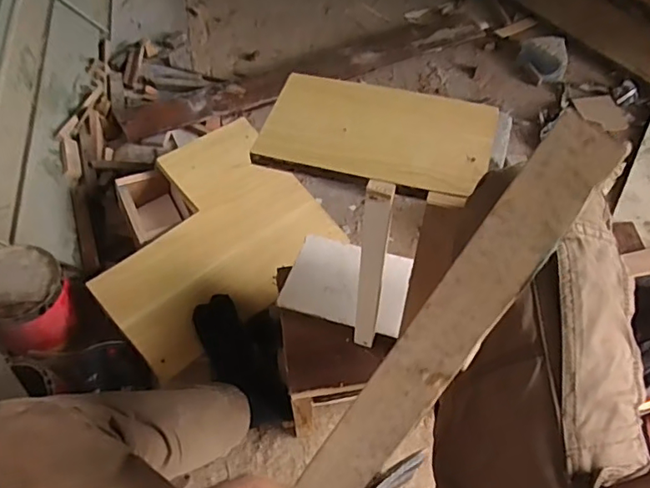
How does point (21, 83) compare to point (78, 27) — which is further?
point (78, 27)

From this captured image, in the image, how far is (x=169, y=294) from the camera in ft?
3.354

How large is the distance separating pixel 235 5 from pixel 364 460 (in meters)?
1.762

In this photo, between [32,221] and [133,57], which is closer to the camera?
[32,221]

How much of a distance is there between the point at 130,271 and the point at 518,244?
91.5 cm

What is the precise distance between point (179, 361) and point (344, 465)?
0.790 metres

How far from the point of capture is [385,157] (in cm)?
58.8

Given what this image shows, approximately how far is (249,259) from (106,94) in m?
0.708

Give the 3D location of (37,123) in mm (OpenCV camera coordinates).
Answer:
(-643, -272, 1267)

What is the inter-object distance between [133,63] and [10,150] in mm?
500

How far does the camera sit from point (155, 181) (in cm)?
117.6

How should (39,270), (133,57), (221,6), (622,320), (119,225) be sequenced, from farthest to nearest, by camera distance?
1. (221,6)
2. (133,57)
3. (119,225)
4. (39,270)
5. (622,320)

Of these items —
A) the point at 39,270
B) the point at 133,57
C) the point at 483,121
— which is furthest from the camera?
the point at 133,57

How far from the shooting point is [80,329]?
1094 mm

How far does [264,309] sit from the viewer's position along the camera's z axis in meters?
1.062

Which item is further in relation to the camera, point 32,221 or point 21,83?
point 21,83

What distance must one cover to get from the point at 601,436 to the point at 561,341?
0.067m

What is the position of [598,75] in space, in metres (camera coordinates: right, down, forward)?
(0.777, -0.478, 1.508)

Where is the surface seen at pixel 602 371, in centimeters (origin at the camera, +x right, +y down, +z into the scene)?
(19.2, 8.9, 36.7)

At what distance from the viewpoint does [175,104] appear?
1375 millimetres

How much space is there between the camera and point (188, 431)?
71.9 cm

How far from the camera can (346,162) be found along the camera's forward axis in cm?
58.3

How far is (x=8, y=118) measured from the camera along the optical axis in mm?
1214
